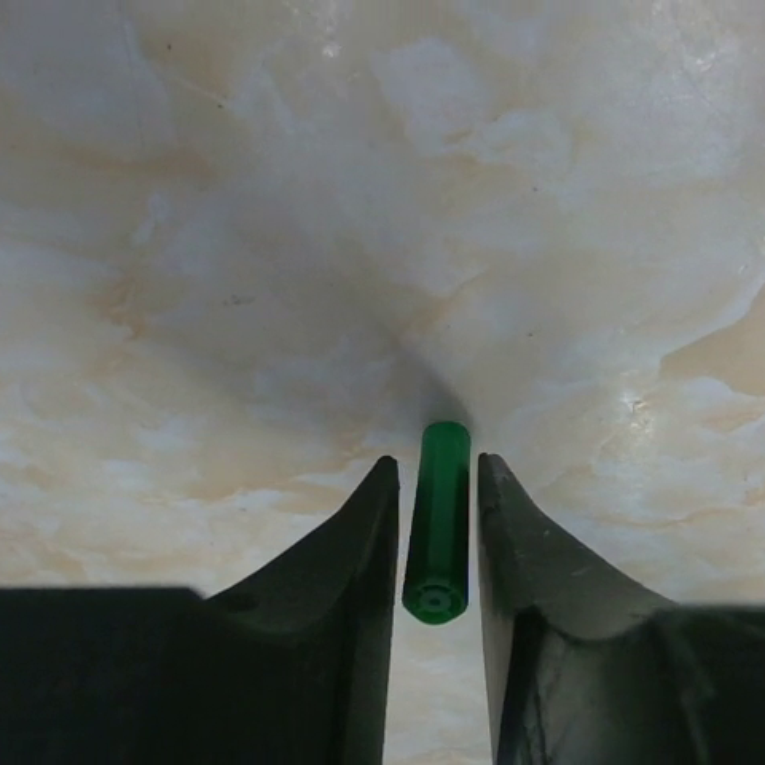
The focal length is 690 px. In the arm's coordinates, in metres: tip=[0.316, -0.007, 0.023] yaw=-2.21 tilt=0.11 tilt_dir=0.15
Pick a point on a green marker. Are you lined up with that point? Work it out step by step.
Green marker: pixel (440, 525)
Spot straight below the gripper: (443, 442)
Error right in the image ≈ 0.002 m
Error up in the image ≈ 0.007 m, after correcting for the viewing angle (in raw pixels, the point is below the landing spot)
Image right, in the arm's axes = (cos(yaw), sin(yaw)) = (cos(-2.21), sin(-2.21)) = (-0.597, -0.803)
Image up, in the arm's axes = (-sin(yaw), cos(yaw)) = (0.803, -0.597)
Move = error right × image right + error up × image up = 0.002 × (-0.597, -0.803) + 0.007 × (0.803, -0.597) = (0.004, -0.006) m
Target = tip + move = (0.316, -0.007) + (0.004, -0.006) = (0.320, -0.013) m
Length of the move = √(0.004² + (-0.006)²) = 0.007 m
Lined up (within 0.02 m)? 0.007 < 0.02, so yes
